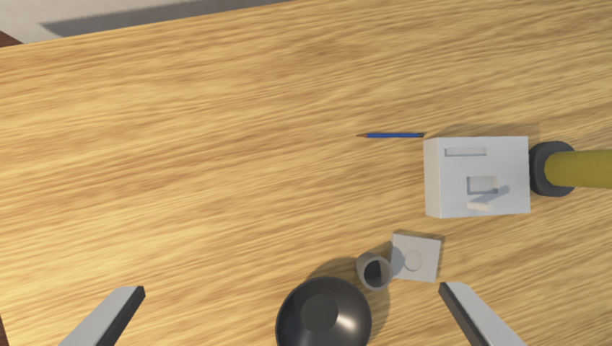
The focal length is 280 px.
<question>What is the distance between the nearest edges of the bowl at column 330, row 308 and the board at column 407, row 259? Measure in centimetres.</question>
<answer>5.1</answer>
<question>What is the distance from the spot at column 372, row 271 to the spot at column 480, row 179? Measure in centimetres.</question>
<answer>20.7</answer>
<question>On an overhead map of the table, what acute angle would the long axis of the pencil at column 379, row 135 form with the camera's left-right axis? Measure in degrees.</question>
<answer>2</answer>
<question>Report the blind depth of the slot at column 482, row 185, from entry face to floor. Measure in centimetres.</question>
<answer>0.7</answer>
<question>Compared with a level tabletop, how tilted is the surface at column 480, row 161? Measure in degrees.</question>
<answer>0</answer>
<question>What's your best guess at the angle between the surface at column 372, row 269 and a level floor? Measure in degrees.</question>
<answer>0</answer>
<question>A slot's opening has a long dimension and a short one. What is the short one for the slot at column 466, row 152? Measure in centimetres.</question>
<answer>1.2</answer>
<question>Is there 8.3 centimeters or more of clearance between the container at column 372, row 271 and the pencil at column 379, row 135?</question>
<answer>Yes</answer>
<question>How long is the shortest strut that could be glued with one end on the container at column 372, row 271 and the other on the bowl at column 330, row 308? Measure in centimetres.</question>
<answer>0.9</answer>
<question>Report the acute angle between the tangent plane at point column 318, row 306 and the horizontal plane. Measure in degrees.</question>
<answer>0</answer>
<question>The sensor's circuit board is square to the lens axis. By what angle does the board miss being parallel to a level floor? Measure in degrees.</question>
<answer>9</answer>
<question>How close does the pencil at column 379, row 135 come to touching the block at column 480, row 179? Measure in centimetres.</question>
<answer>0.5</answer>
